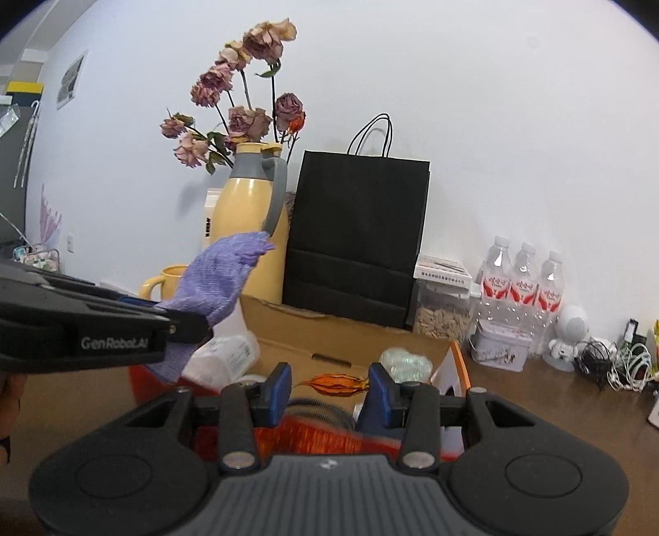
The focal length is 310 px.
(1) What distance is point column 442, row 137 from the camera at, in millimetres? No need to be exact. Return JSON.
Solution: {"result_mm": 556}
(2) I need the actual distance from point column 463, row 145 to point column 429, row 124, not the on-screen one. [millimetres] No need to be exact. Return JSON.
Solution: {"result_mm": 85}
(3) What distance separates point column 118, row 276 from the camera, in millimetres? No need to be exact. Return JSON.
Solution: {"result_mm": 1015}
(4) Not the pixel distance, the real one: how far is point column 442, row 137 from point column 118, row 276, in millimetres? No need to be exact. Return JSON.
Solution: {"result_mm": 1213}
